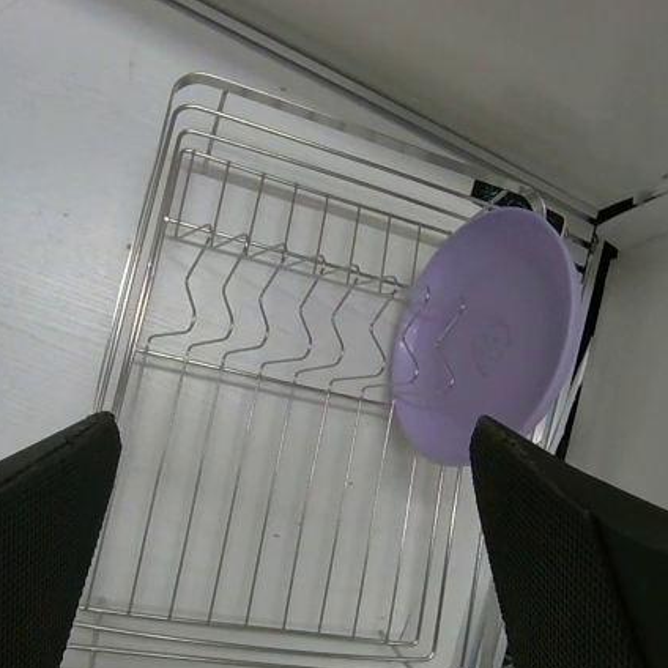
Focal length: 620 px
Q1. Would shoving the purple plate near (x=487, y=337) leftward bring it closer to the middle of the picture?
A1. Yes

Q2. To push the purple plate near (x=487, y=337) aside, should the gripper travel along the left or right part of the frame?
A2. Right

